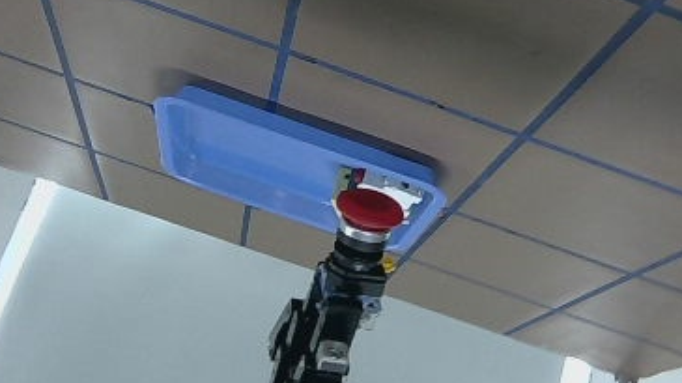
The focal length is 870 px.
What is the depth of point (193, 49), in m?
0.853
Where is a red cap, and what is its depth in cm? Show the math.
Location: (372, 212)
Edge pixels: (336, 206), (403, 214)
Apparent size = √((403 − 336)² + (214 − 206)²) = 67 px
Physical size ≈ 4.4 cm
Distance from the camera = focal length × physical size / apparent size = 870 × 4.4 / 67 = 57.1 cm
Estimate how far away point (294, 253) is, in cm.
141.6
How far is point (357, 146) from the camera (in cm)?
93.2
